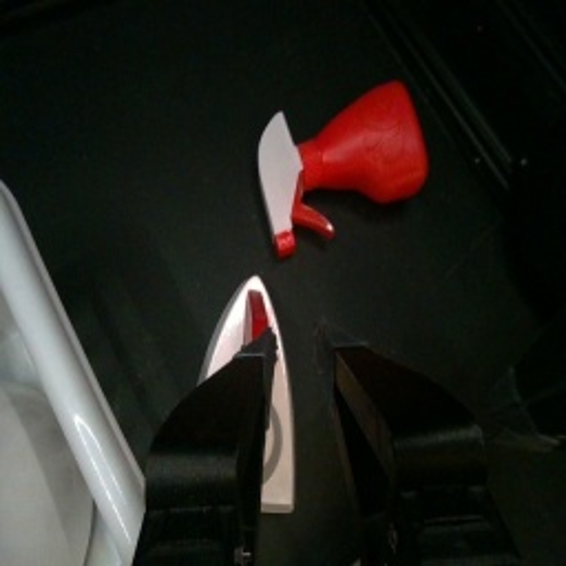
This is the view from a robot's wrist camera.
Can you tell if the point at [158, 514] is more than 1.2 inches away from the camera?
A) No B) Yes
B
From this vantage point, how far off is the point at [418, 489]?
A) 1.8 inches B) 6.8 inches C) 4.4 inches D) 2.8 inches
D
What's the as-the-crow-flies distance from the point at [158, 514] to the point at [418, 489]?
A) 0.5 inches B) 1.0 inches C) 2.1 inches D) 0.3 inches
C
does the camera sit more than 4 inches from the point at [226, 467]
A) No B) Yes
A
